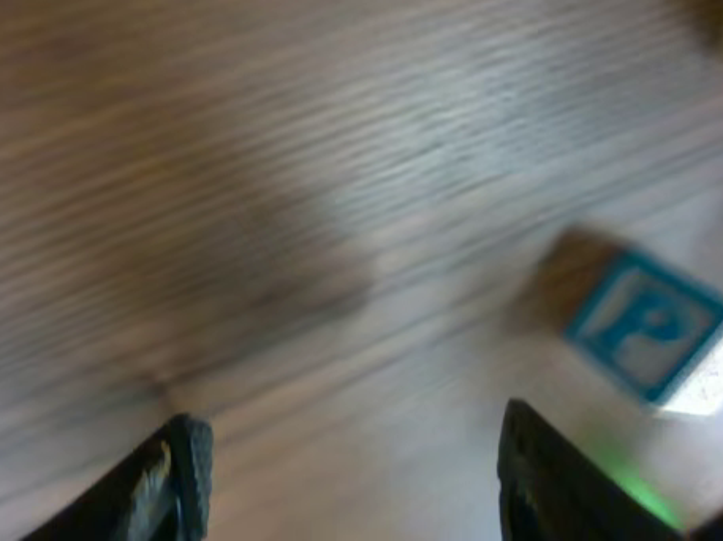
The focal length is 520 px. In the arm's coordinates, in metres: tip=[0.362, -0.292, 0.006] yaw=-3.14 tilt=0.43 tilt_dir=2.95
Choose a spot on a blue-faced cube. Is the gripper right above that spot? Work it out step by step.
Blue-faced cube: at (663, 332)
Where the gripper would land: (302, 384)
Error right in the picture ~ 0.089 m
Error up in the picture ~ -0.002 m
Picture right, in the arm's axes = (cos(yaw), sin(yaw)) = (cos(-3.14), sin(-3.14)) = (-1.000, -0.002)
Picture up, in the arm's axes = (-sin(yaw), cos(yaw)) = (0.002, -1.000)
Move = error right * picture right + error up * picture up = 0.089 * (-1.000, -0.002) + (-0.002) * (0.002, -1.000) = (-0.089, 0.002) m
Goal = tip + move = (0.362, -0.292) + (-0.089, 0.002) = (0.273, -0.290) m
Length of the move = sqrt((-0.089)**2 + 0.002**2) = 0.089 m
Lined up (within 0.02 m)? 0.089 >= 0.02, so no
